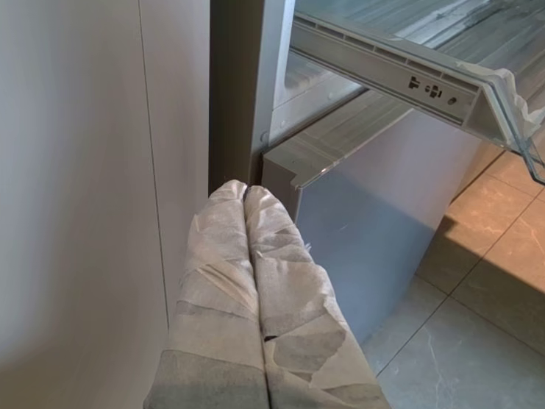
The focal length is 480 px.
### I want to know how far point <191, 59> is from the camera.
It's roughly 36 cm from the lens.

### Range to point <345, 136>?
It's roughly 50 cm from the lens.

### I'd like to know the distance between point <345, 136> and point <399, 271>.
It comes to 60 cm.

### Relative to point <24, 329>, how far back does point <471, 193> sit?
The gap is 132 cm.

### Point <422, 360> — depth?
Its depth is about 120 cm.

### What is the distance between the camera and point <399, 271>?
I'd estimate 103 cm.

